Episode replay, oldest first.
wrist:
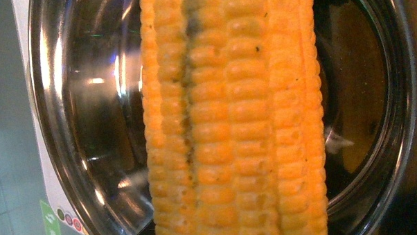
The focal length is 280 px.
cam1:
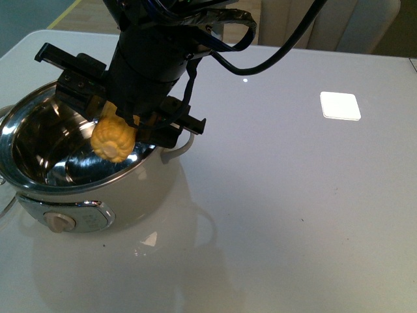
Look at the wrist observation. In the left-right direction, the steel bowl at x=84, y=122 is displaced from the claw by 11 centimetres left.
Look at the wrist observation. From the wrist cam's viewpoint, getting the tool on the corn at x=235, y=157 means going up.
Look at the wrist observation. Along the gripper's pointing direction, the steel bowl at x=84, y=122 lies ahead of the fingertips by 11 centimetres.
